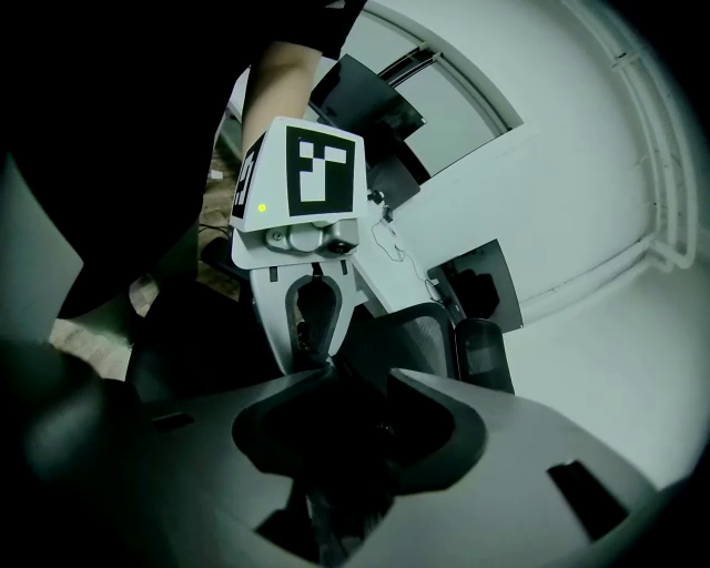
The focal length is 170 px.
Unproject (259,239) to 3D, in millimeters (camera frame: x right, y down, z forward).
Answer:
(-71, -34, 108)

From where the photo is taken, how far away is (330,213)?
112 mm

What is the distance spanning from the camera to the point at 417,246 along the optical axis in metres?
1.112

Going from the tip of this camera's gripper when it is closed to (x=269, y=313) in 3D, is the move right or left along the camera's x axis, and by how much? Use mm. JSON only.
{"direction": "left", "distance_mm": 61}

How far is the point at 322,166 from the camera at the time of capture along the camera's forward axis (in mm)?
96

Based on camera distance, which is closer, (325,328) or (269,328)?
(269,328)

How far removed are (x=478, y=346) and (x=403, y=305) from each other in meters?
0.336

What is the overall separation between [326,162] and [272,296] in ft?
0.342

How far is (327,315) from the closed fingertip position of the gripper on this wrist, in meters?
0.067

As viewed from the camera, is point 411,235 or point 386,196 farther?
point 411,235

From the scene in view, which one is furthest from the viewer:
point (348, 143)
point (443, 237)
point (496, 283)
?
point (443, 237)

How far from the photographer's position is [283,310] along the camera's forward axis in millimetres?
127

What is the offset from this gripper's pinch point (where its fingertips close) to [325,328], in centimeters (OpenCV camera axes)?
(-2.5, -1.1, 5.5)

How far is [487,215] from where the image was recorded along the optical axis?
0.843 metres

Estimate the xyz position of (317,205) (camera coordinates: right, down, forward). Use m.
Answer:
(-0.027, -0.053, 0.104)

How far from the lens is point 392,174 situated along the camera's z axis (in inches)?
33.99

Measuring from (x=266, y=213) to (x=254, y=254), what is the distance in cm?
3.8

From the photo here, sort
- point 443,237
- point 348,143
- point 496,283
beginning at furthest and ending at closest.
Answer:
point 443,237 > point 496,283 > point 348,143

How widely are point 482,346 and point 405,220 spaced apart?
88.8cm

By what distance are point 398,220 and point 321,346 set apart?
1080 mm

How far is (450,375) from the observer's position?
40.7 centimetres

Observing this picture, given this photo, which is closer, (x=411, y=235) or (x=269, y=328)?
(x=269, y=328)

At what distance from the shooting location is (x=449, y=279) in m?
0.955

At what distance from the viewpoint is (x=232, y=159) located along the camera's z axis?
3.649 feet

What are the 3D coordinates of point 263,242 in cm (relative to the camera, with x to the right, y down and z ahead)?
(-6.8, -3.2, 11.1)

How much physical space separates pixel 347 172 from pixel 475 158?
111.8 centimetres

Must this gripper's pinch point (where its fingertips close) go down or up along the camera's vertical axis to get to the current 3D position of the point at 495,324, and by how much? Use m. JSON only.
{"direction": "down", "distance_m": 0.060}
